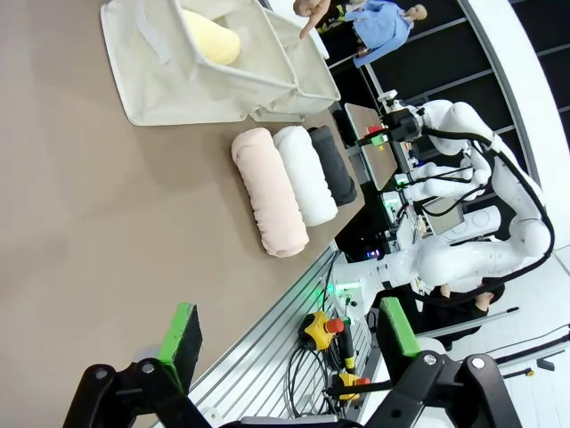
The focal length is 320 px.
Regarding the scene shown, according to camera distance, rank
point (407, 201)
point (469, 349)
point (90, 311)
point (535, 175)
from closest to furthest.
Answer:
point (90, 311) < point (407, 201) < point (469, 349) < point (535, 175)

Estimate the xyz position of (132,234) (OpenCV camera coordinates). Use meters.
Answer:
(-0.170, 0.018, 0.334)

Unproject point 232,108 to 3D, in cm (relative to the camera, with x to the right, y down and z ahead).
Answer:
(-8.9, -18.7, 51.9)

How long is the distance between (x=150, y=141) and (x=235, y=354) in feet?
1.418

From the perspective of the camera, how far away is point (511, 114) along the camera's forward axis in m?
3.339

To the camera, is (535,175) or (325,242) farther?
(535,175)

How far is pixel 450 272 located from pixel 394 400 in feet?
2.938

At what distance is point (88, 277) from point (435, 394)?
30.5cm

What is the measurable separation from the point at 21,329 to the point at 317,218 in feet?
1.784

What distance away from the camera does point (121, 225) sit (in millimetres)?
325

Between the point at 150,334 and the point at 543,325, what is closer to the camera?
the point at 150,334

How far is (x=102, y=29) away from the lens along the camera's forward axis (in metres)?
0.352

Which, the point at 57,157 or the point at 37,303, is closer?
the point at 37,303

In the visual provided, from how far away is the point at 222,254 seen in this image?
1.475 feet

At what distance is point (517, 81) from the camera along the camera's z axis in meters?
3.080

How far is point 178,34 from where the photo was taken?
1.014 ft

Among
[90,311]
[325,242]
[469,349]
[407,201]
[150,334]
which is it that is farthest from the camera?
[469,349]

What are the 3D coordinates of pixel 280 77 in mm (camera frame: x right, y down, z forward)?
(-6, -258, 550)

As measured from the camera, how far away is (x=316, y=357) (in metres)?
0.828

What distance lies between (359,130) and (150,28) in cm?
182.0

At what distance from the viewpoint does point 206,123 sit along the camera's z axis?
0.506 metres

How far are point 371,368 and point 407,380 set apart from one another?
1.126 m

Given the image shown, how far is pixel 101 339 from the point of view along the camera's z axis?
0.263m
